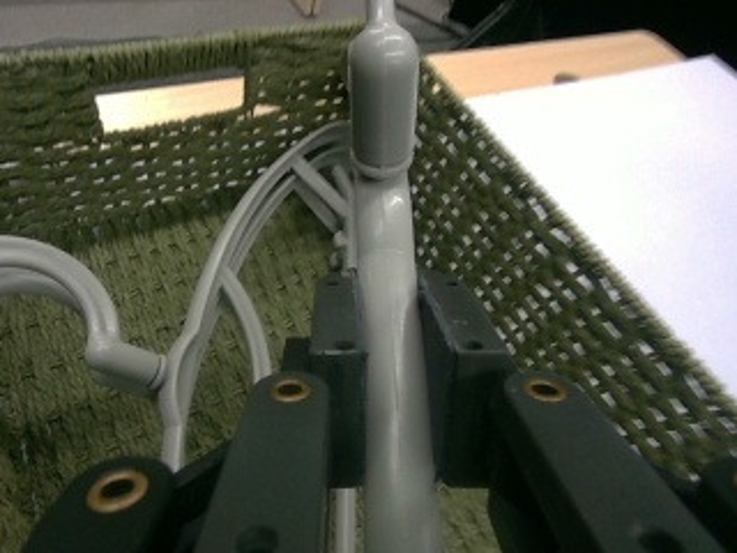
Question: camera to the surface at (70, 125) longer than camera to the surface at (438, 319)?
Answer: Yes.

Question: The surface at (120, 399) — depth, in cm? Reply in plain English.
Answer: I'd say 24.4 cm.

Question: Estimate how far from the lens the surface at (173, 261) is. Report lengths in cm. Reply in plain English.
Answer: 29.7 cm or so.

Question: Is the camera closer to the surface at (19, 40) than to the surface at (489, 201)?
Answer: No.

